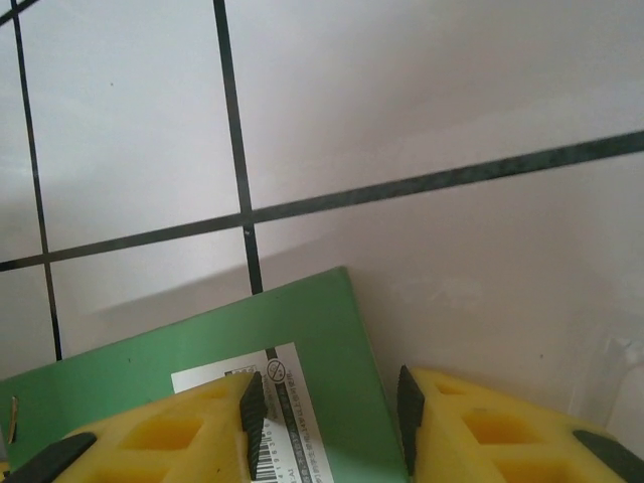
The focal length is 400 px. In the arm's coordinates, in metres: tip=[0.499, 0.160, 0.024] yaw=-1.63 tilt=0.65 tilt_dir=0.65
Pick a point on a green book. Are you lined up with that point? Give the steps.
Green book: pixel (298, 332)
Spot straight below the gripper: (330, 392)
Error right in the picture ≈ -0.005 m
Error up in the picture ≈ 0.015 m
Picture right, in the arm's axes = (cos(yaw), sin(yaw)) = (cos(-1.63), sin(-1.63)) = (-0.059, -0.998)
Picture up, in the arm's axes = (-sin(yaw), cos(yaw)) = (0.998, -0.059)
Move = error right × picture right + error up × picture up = -0.005 × (-0.059, -0.998) + 0.015 × (0.998, -0.059) = (0.015, 0.004) m
Target = tip + move = (0.499, 0.160) + (0.015, 0.004) = (0.514, 0.164) m
Length of the move = √(0.015² + 0.004²) = 0.016 m
Lined up (within 0.02 m)? 0.016 < 0.02, so yes
